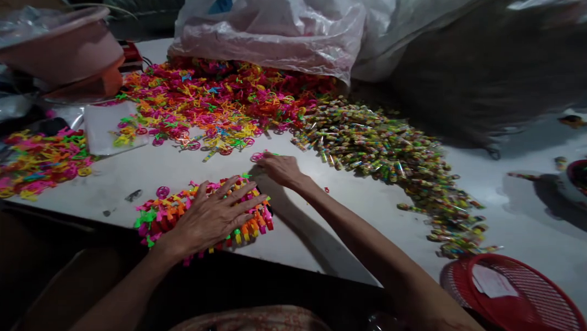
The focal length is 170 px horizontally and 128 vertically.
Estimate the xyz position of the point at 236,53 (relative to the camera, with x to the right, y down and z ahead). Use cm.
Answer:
(-15.4, -41.9, 43.2)

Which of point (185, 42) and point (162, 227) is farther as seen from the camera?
point (185, 42)

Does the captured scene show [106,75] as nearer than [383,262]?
No

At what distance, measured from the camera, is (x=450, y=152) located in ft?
2.023

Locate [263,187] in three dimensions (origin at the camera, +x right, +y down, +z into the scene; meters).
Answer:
(-0.071, 0.069, 0.407)

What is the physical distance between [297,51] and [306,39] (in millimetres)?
40

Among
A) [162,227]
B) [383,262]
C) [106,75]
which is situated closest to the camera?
[162,227]

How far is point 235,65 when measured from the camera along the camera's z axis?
1.692 ft

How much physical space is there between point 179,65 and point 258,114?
0.399 m

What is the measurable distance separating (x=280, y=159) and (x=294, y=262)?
0.252 metres

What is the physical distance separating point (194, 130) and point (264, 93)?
0.250 m

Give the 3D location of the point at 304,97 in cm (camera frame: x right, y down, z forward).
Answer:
(3.3, -27.8, 53.7)

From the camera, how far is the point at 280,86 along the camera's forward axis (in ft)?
1.721

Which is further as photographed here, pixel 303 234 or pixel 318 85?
pixel 318 85

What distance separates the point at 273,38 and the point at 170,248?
617mm

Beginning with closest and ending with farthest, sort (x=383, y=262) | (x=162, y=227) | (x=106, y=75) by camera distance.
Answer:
(x=162, y=227)
(x=383, y=262)
(x=106, y=75)

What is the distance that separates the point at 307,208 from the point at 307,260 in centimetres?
11.9

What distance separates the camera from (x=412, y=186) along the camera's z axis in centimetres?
50.0

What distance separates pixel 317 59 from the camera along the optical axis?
44.9 cm

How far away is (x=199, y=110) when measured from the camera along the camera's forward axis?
0.482 metres

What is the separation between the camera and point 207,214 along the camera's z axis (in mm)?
235

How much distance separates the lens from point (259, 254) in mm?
340

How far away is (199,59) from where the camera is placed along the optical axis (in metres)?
0.489
